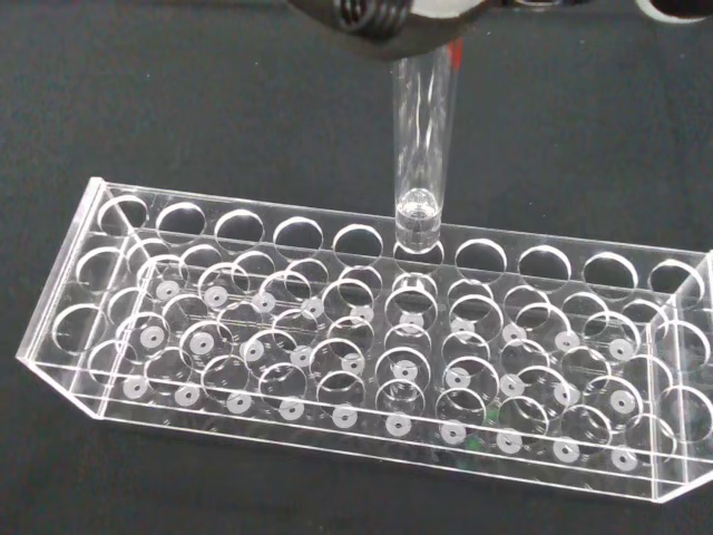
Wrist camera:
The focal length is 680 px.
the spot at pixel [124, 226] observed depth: 28.8 centimetres
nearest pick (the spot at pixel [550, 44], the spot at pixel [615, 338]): the spot at pixel [615, 338]
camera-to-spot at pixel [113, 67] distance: 40.5 centimetres
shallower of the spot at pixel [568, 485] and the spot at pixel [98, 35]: the spot at pixel [568, 485]
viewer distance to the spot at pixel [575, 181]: 36.2 centimetres
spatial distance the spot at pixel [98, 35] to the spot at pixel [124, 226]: 18.9 centimetres
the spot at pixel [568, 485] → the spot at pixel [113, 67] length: 33.5 centimetres
